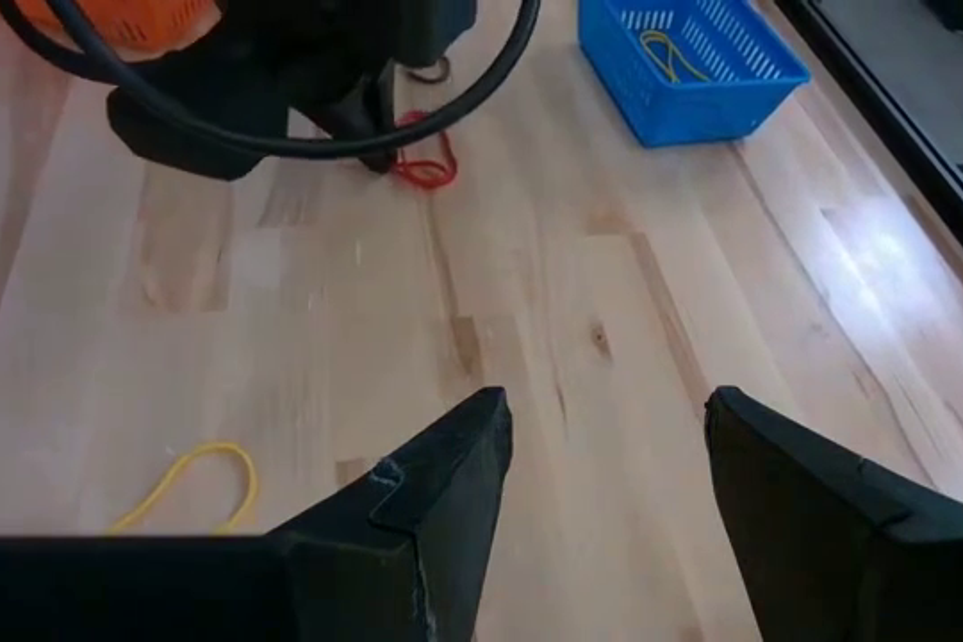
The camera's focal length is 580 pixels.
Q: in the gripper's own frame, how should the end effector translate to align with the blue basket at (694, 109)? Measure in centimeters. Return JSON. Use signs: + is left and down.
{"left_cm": -7.1, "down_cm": -4.9}
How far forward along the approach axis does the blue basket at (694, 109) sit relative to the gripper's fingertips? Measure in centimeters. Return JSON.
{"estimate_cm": 28.8}
